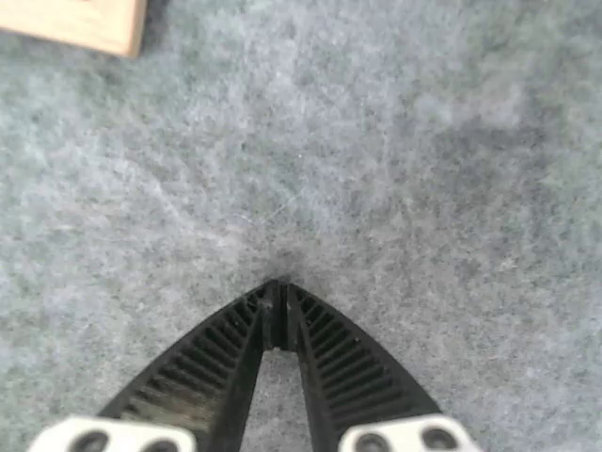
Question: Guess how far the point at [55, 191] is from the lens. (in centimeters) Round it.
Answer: 11cm

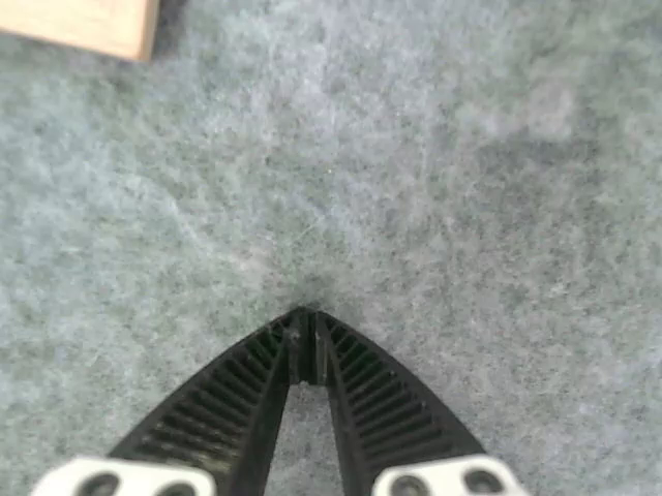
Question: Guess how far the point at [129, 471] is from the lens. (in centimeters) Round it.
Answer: 7cm

